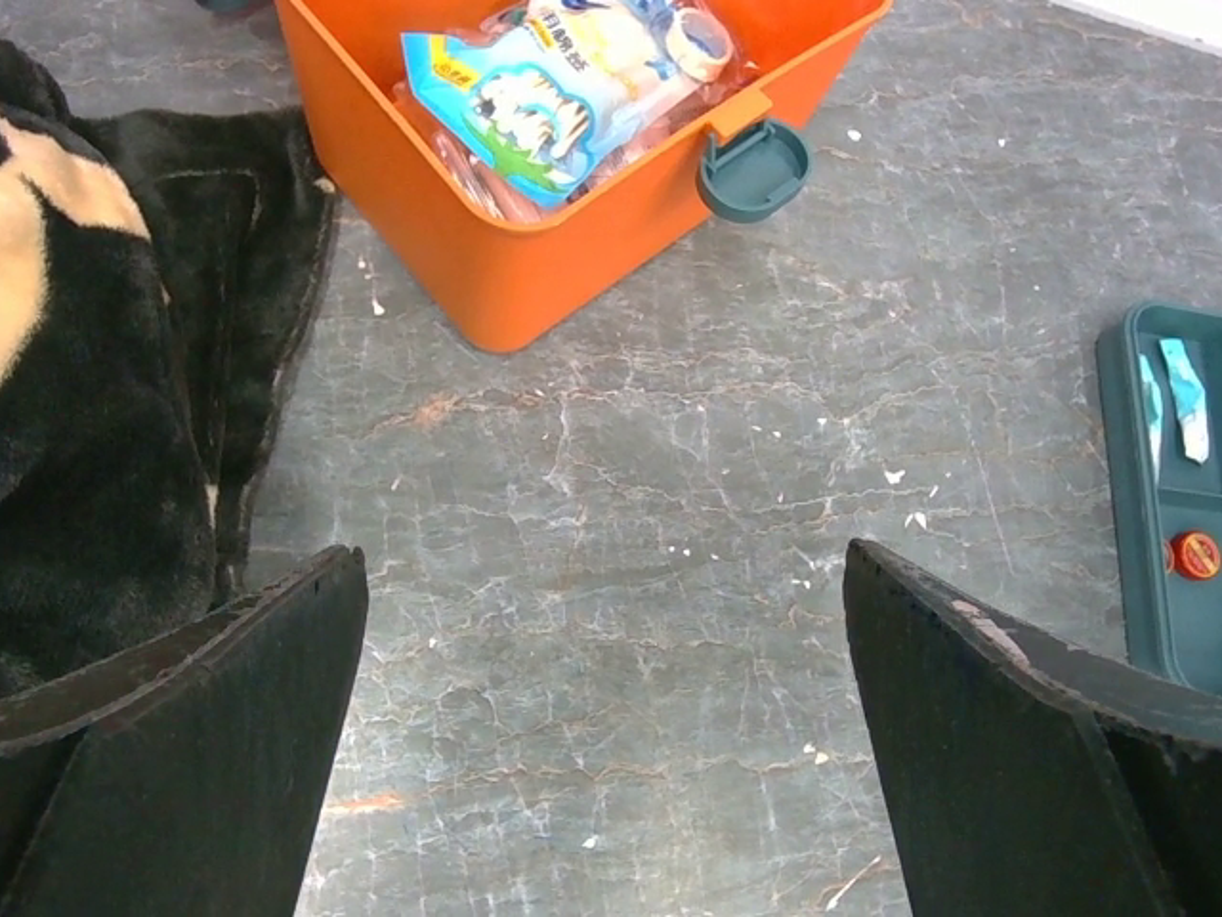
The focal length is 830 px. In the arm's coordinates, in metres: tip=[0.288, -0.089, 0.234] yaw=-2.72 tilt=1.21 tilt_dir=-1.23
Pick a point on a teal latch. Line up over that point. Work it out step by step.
Teal latch: pixel (753, 170)
Going straight down, the gripper lands at: (501, 662)
Gap right in the image ~ 0.082 m
Gap up in the image ~ 0.179 m
Image right, in the arm's axes = (cos(yaw), sin(yaw)) = (cos(-2.72), sin(-2.72)) = (-0.912, -0.409)
Image up, in the arm's axes = (-sin(yaw), cos(yaw)) = (0.409, -0.912)
Move = gap right * image right + gap up * image up = 0.082 * (-0.912, -0.409) + 0.179 * (0.409, -0.912) = (-0.002, -0.197) m
Goal = tip + move = (0.288, -0.089) + (-0.002, -0.197) = (0.286, -0.286) m
Distance to move = sqrt((-0.002)**2 + (-0.197)**2) = 0.197 m
Lined up before the move (within 0.02 m)? 0.197 >= 0.02, so no
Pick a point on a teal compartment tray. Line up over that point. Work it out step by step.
Teal compartment tray: pixel (1209, 629)
Going straight down, the gripper lands at: (501, 662)
Gap right in the image ~ 0.369 m
Gap up in the image ~ 0.020 m
Image right, in the arm's axes = (cos(yaw), sin(yaw)) = (cos(-2.72), sin(-2.72)) = (-0.912, -0.409)
Image up, in the arm's axes = (-sin(yaw), cos(yaw)) = (0.409, -0.912)
Move = gap right * image right + gap up * image up = 0.369 * (-0.912, -0.409) + 0.020 * (0.409, -0.912) = (-0.328, -0.169) m
Goal = tip + move = (0.288, -0.089) + (-0.328, -0.169) = (-0.040, -0.258) m
Distance to move = sqrt((-0.328)**2 + (-0.169)**2) = 0.369 m
Lined up before the move (within 0.02 m)? 0.369 >= 0.02, so no
